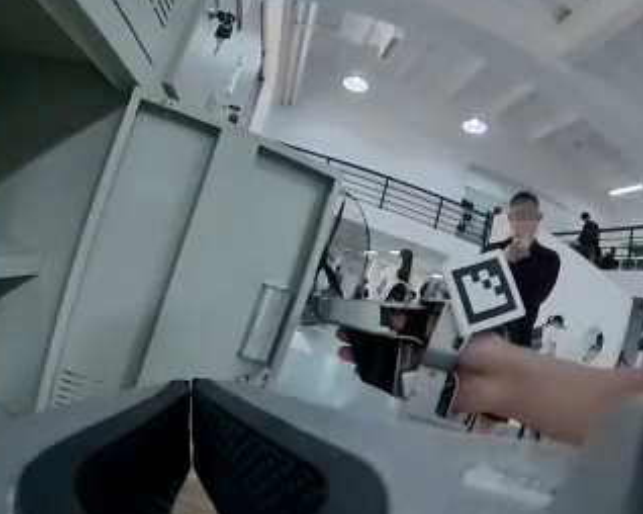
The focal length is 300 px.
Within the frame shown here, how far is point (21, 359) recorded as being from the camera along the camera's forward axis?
228mm

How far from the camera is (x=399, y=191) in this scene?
21.279 ft

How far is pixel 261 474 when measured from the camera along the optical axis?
0.241 ft

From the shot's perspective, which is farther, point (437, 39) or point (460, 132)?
point (460, 132)

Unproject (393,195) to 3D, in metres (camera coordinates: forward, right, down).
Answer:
(6.507, 1.493, -1.230)

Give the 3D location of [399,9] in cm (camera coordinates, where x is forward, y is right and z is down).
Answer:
(140.5, 51.1, -125.4)

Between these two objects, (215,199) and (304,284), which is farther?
(304,284)

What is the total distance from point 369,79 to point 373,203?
2.37m

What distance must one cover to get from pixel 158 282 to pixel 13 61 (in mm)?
353

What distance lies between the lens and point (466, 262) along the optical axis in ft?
0.99

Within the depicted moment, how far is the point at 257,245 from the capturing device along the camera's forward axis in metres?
0.34

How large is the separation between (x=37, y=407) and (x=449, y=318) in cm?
43.2

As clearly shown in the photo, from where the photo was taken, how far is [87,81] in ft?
0.76

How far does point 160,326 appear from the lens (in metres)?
0.28

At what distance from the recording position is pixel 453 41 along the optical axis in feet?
4.96

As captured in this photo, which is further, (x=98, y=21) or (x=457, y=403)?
(x=457, y=403)

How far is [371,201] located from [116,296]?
20.896 ft

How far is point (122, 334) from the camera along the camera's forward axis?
0.27 meters

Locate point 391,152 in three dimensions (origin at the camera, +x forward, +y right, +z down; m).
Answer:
(6.298, 1.479, -2.054)

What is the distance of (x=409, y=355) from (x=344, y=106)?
6.42m

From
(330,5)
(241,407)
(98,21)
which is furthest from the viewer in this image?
(330,5)

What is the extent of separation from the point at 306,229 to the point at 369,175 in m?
6.25

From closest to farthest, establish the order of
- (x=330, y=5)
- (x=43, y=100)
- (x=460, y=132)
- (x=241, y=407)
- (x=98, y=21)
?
1. (x=241, y=407)
2. (x=98, y=21)
3. (x=43, y=100)
4. (x=330, y=5)
5. (x=460, y=132)
